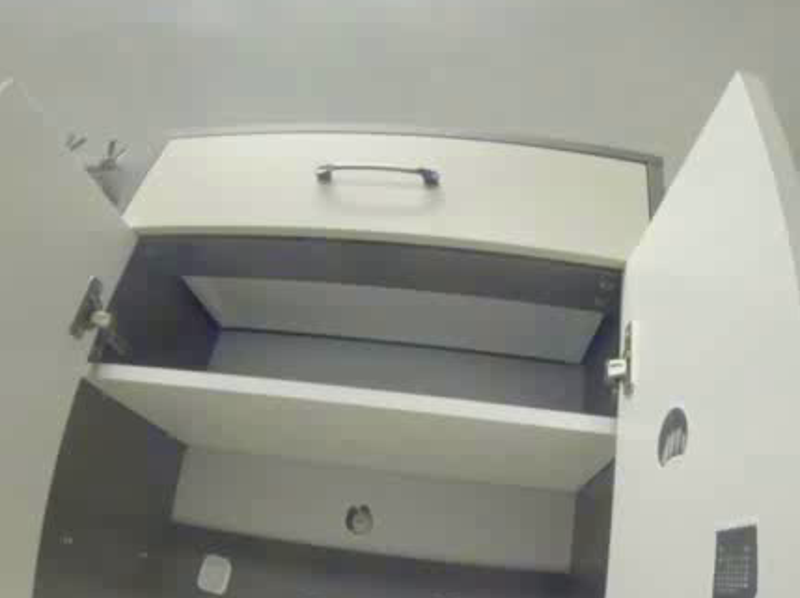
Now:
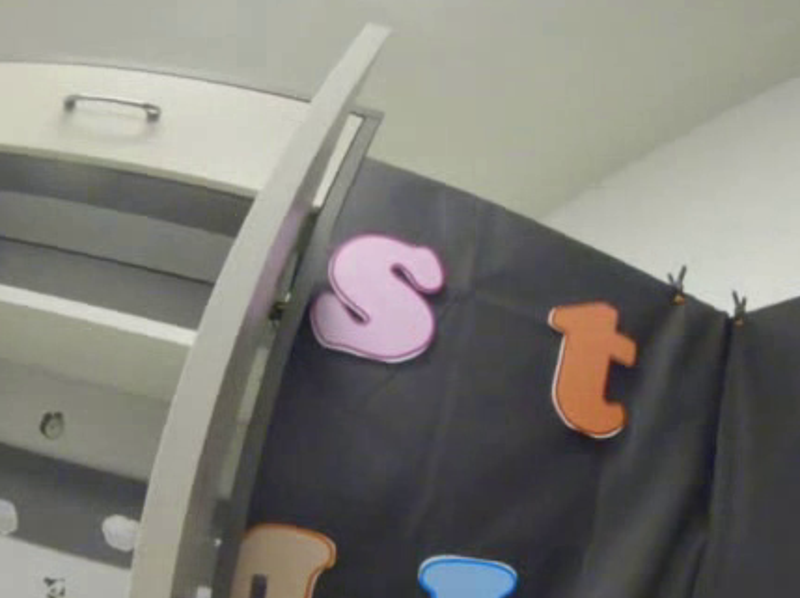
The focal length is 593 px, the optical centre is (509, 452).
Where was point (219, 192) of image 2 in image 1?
[526, 258]
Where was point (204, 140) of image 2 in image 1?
[495, 203]
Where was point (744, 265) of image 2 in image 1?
out of view
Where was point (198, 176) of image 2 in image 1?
[497, 242]
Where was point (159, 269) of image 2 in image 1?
[445, 345]
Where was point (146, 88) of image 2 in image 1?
[410, 152]
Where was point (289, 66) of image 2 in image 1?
[443, 124]
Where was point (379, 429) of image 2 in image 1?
hidden
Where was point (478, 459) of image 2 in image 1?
hidden
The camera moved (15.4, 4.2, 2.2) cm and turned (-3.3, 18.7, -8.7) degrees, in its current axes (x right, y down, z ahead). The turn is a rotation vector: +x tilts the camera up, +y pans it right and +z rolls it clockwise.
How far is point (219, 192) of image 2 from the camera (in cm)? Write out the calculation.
Match in image 1: (526, 258)
Lens distortion: too large to triangulate
Depth by eye: about 41.8 cm
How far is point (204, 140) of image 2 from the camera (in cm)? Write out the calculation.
Match in image 1: (495, 203)
Lens distortion: too large to triangulate
Depth by eye: about 40.9 cm
